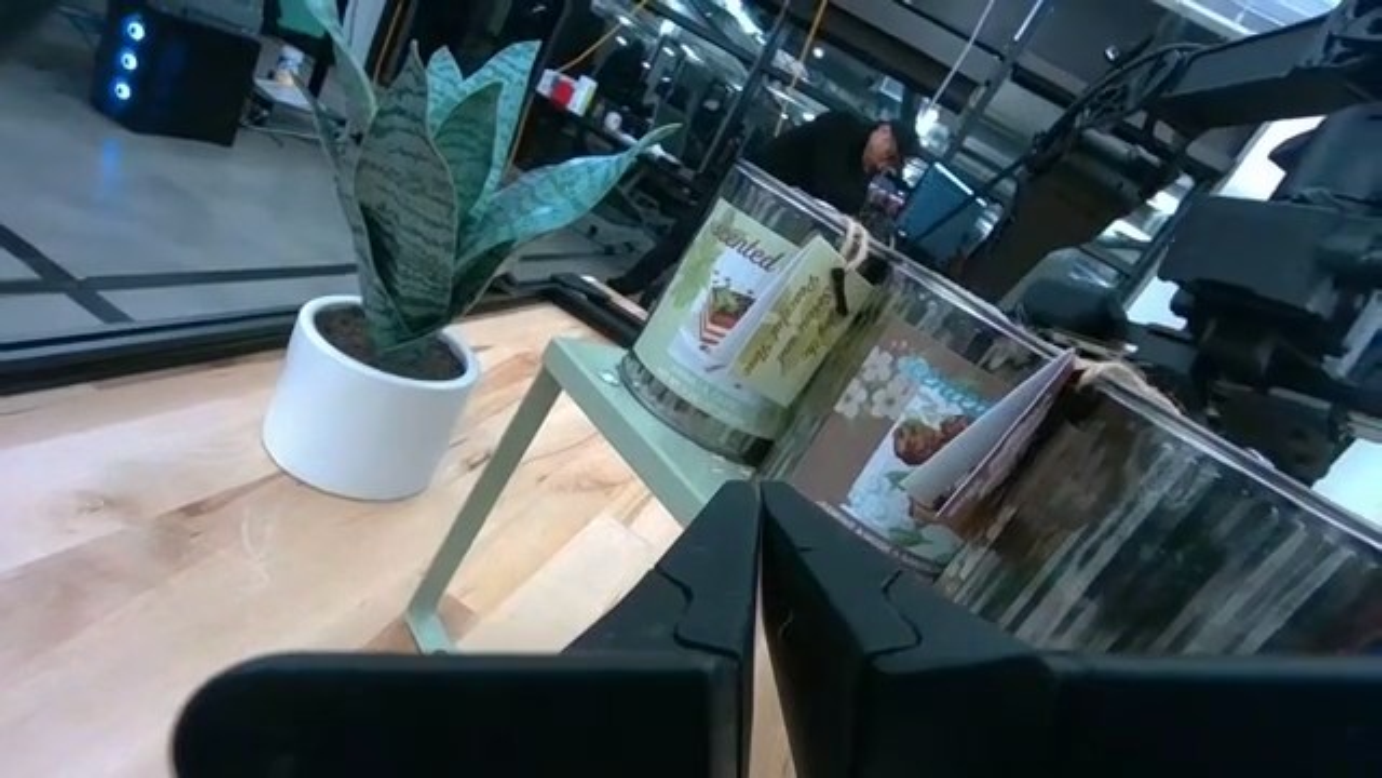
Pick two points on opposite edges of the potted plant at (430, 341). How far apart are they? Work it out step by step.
True size ~ 23.3 cm
Edge pixels: (397, 498), (491, 58)
Size in pixels = sqrt((491 - 397)**2 + (498 - 58)**2) = 450 px
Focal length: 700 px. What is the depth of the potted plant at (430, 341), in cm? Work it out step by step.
Depth = focal length * true size / size in pixels = 700 * 23.3 / 450 = 36.2 cm
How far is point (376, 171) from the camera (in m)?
0.294
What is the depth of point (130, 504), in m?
0.292
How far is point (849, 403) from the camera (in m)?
0.206
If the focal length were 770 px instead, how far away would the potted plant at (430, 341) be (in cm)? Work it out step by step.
Depth = focal length * true size / size in pixels = 770 * 23.3 / 450 = 39.9 cm
